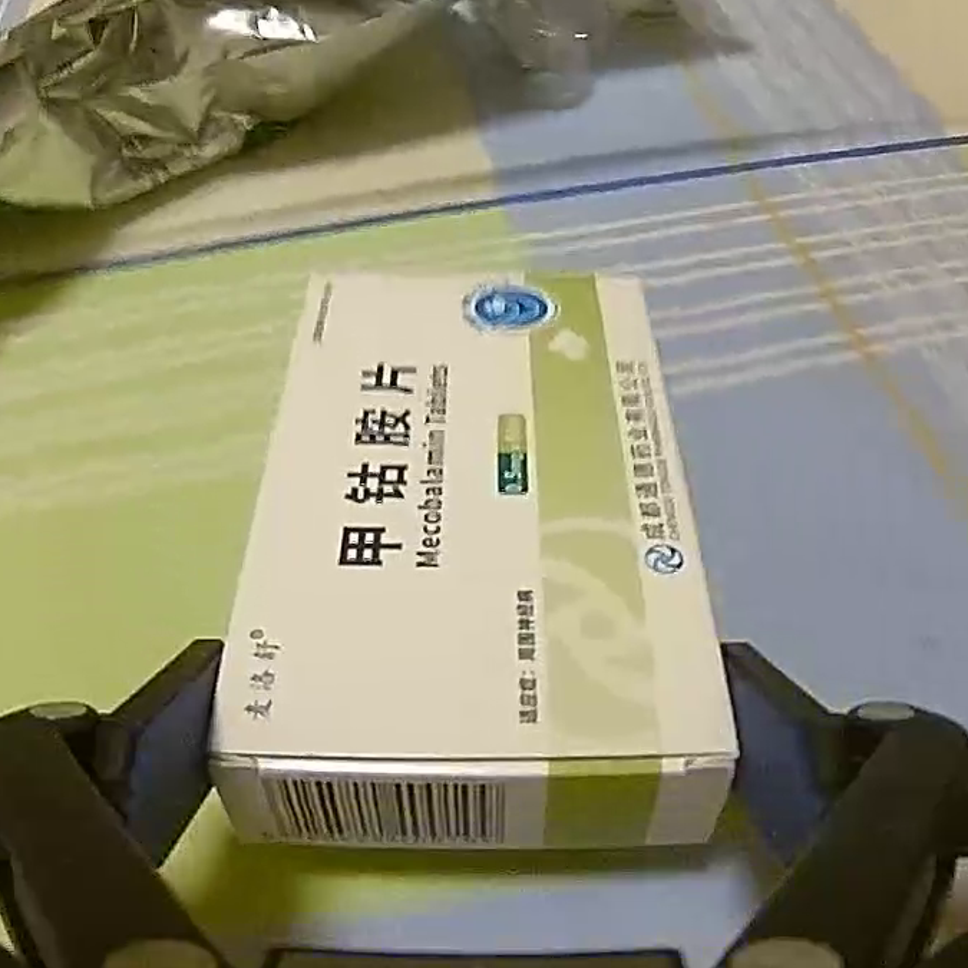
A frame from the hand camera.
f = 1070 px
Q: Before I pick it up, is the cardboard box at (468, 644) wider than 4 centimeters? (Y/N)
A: Y
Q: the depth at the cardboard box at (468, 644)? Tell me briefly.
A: From the lens, the cardboard box at (468, 644) is about 13.8 centimeters away.
